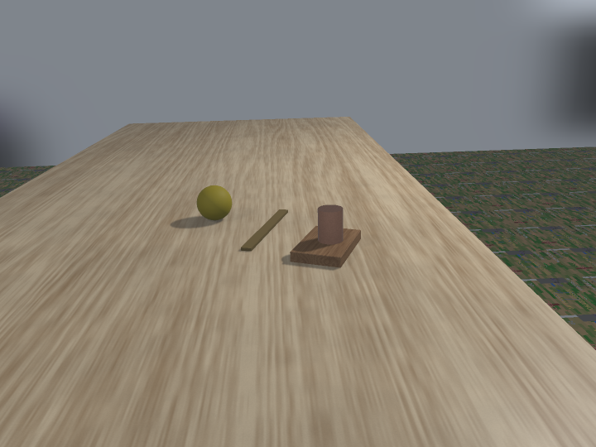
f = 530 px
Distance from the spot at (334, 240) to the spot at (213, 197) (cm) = 16.0
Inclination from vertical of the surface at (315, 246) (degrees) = 89
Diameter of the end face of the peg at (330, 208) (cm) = 2.4
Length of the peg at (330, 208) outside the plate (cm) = 3.2
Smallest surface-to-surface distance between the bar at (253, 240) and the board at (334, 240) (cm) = 4.5
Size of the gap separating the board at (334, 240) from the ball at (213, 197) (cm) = 10.7
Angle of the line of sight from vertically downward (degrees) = 71
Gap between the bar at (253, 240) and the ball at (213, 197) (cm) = 4.6
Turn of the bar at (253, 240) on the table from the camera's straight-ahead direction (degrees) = 16
